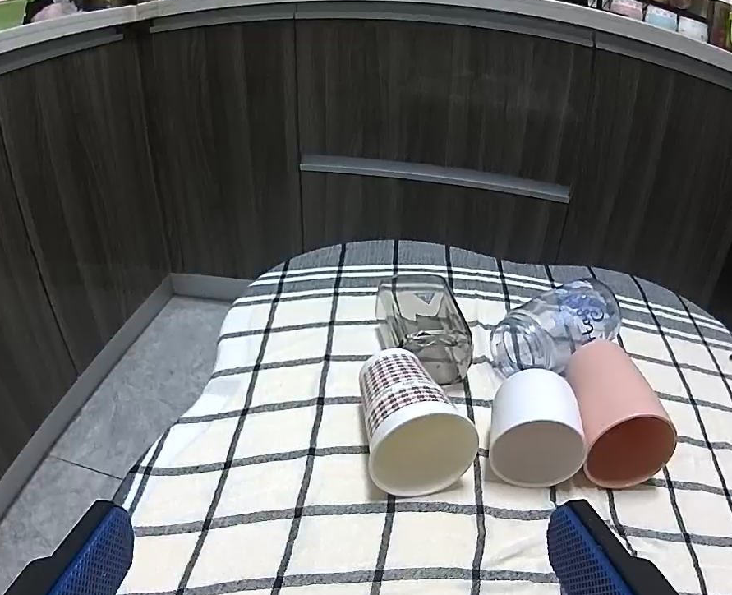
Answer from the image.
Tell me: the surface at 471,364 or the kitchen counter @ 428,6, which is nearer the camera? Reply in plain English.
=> The surface at 471,364 is the nearer one.
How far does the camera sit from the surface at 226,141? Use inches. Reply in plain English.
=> The depth is 43.4 inches.
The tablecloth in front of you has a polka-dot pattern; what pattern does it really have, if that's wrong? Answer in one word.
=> Checked
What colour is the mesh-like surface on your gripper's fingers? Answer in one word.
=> Blue
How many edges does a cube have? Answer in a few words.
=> It has twelve edges.
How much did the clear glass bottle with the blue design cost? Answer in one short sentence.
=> I can't tell its price from the photo.
